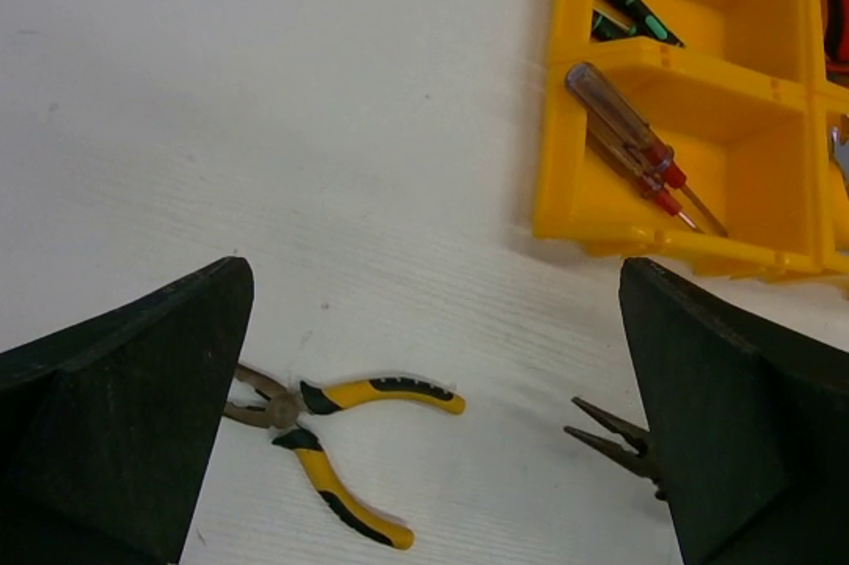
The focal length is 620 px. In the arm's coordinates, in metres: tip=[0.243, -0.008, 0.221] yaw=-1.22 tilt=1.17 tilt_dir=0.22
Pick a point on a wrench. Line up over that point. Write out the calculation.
Wrench: at (841, 149)
Where the gripper would land: (333, 327)
Gap right in the picture ≈ 0.325 m
Gap up in the picture ≈ 0.116 m
Picture right, in the arm's axes = (cos(yaw), sin(yaw)) = (cos(-1.22), sin(-1.22)) = (0.344, -0.939)
Picture up, in the arm's axes = (-sin(yaw), cos(yaw)) = (0.939, 0.344)
Move = gap right × picture right + gap up × picture up = 0.325 × (0.344, -0.939) + 0.116 × (0.939, 0.344) = (0.221, -0.265) m
Target = tip + move = (0.243, -0.008) + (0.221, -0.265) = (0.464, -0.273) m
Distance to move = √(0.221² + (-0.265)²) = 0.345 m
Lined up already (within 0.02 m)? 0.345 ≥ 0.02, so no
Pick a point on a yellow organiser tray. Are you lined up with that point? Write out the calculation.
Yellow organiser tray: at (744, 102)
Where the gripper would land: (333, 327)
Gap right in the picture ≈ 0.257 m
Gap up in the picture ≈ 0.147 m
Picture right, in the arm's axes = (cos(yaw), sin(yaw)) = (cos(-1.22), sin(-1.22)) = (0.344, -0.939)
Picture up, in the arm's axes = (-sin(yaw), cos(yaw)) = (0.939, 0.344)
Move = gap right × picture right + gap up × picture up = 0.257 × (0.344, -0.939) + 0.147 × (0.939, 0.344) = (0.226, -0.191) m
Target = tip + move = (0.243, -0.008) + (0.226, -0.191) = (0.469, -0.199) m
Distance to move = √(0.226² + (-0.191)²) = 0.296 m
Lined up (within 0.02 m)? 0.296 ≥ 0.02, so no
